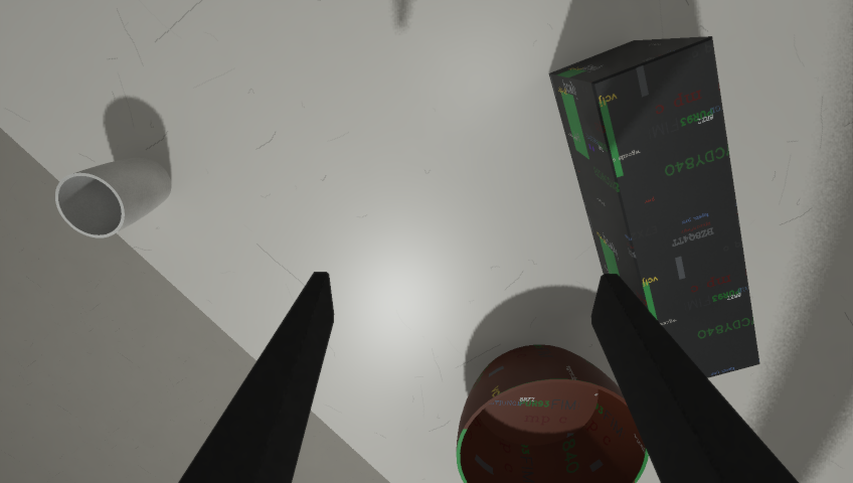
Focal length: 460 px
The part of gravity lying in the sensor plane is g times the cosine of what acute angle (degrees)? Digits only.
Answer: 68
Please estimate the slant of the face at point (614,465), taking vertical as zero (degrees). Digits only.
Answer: 10
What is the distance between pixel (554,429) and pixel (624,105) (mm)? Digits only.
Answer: 217
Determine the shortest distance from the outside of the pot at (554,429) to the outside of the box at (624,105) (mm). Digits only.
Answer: 23
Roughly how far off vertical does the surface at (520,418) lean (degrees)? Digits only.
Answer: 90
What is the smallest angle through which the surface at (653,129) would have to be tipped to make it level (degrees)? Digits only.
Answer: 0
